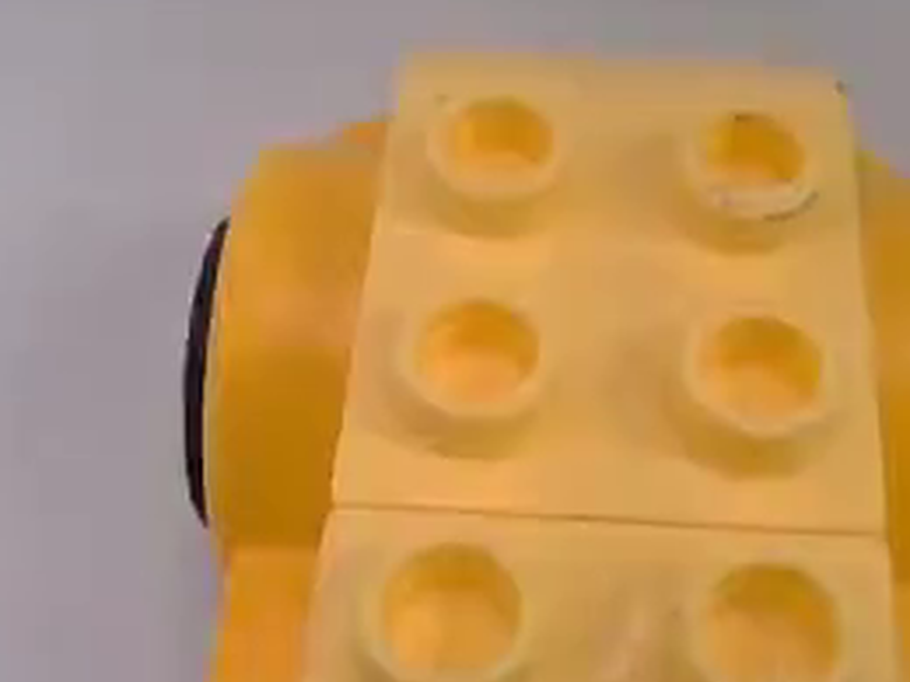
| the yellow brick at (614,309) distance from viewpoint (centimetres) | 8.0 |
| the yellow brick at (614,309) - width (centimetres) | 2.9 |
